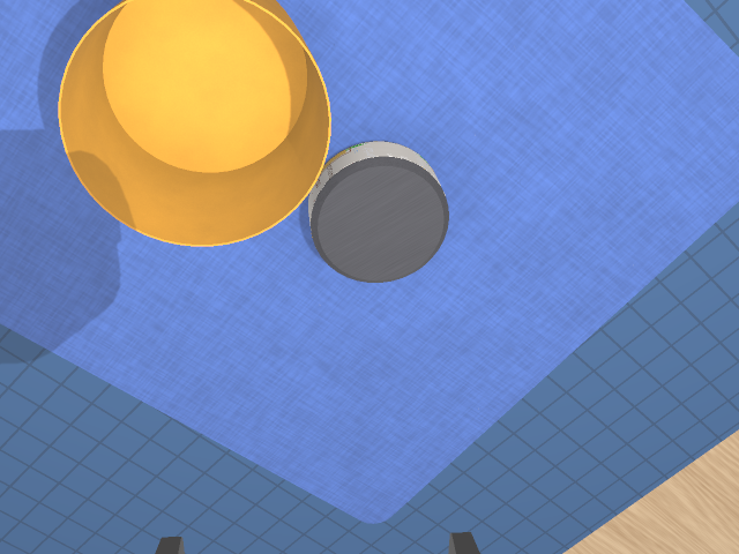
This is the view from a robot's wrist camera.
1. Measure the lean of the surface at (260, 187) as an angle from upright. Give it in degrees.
4
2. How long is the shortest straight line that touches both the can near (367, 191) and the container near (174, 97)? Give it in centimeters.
2.6
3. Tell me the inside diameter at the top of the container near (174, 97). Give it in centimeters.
13.0
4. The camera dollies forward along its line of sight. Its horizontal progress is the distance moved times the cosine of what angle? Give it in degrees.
60
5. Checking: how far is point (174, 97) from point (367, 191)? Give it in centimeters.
12.6
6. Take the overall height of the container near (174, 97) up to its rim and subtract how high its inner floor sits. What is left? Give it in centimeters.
8.5
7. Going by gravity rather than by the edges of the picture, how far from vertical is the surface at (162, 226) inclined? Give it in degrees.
3
